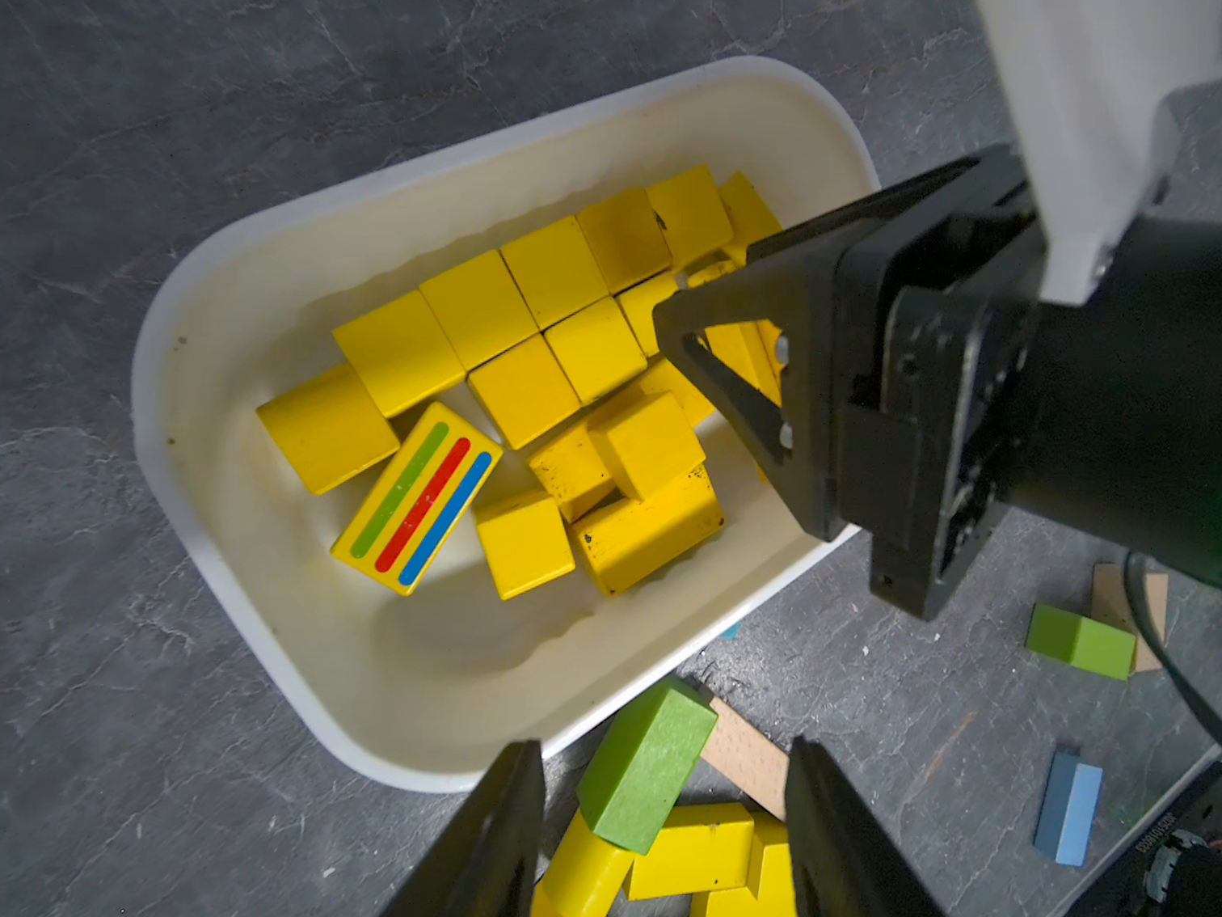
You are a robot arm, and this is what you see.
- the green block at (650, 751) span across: 3.8 cm.
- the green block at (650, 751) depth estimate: 22.0 cm.
